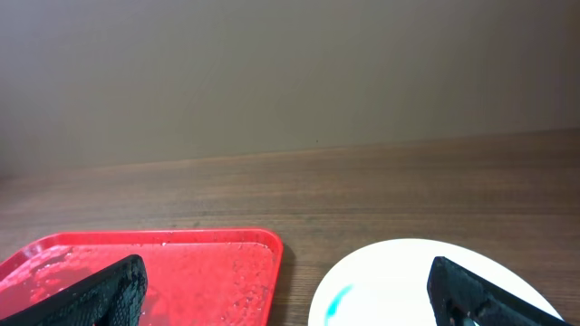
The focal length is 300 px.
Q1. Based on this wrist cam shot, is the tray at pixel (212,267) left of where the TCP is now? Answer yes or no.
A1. yes

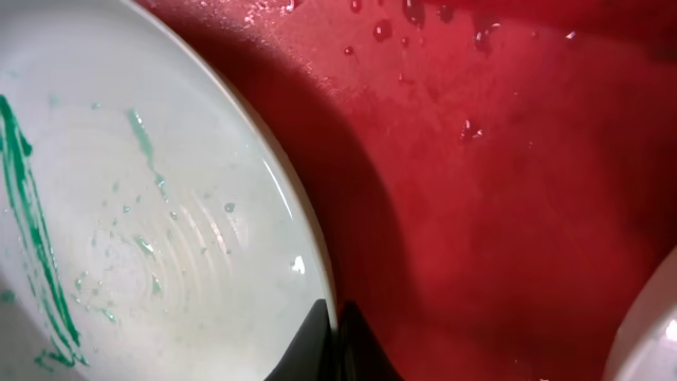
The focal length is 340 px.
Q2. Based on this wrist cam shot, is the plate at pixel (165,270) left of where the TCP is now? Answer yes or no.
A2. yes

